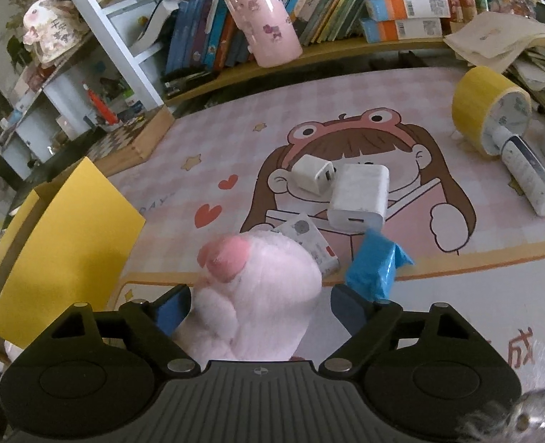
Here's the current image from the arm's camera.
Need the closer of pixel <416, 350> and pixel <358, 196> to the camera. Format: JSON
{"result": "pixel <416, 350>"}
how far is it pixel <358, 196> to the pink plush at <258, 301>
[cm] Format: JSON
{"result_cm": 12.2}
What's nearer the camera in this picture, pixel <170, 50> or the pink plush at <258, 301>? Format: JSON
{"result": "pink plush at <258, 301>"}
which of pixel <435, 78> and pixel <474, 214> does the camera see from farther away
Format: JSON
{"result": "pixel <435, 78>"}
